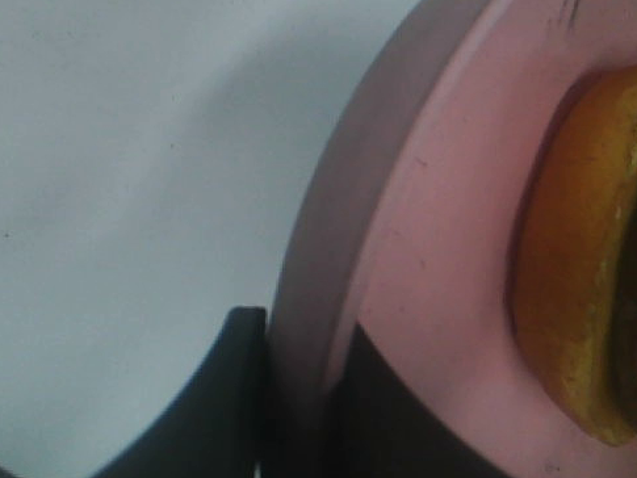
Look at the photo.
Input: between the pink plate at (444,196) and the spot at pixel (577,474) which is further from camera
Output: spot at pixel (577,474)
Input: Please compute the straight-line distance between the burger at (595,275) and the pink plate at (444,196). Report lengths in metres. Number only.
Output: 0.039
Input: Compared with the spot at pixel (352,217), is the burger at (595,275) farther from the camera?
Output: yes
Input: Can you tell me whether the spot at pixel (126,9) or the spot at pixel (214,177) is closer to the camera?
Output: spot at pixel (126,9)
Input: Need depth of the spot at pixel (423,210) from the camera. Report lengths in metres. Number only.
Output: 0.134
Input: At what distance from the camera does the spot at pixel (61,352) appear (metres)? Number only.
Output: 0.272
